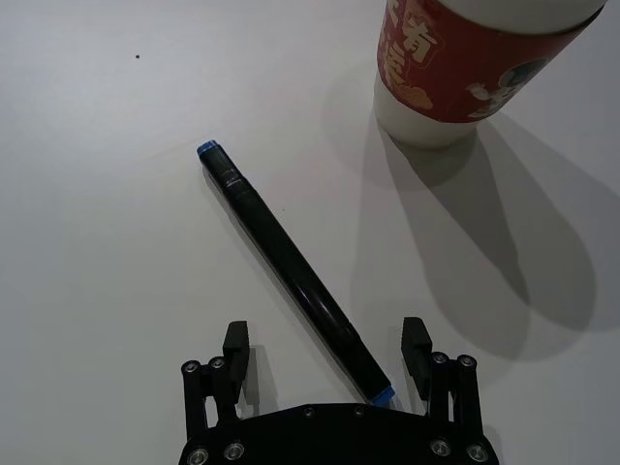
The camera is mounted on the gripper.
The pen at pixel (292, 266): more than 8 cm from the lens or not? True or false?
true
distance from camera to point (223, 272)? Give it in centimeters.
21.2 cm
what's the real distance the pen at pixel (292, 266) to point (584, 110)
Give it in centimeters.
22.9 cm
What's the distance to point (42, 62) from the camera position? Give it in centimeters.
24.8 cm
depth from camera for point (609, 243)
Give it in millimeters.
237 mm
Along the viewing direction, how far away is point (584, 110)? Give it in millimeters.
256 mm
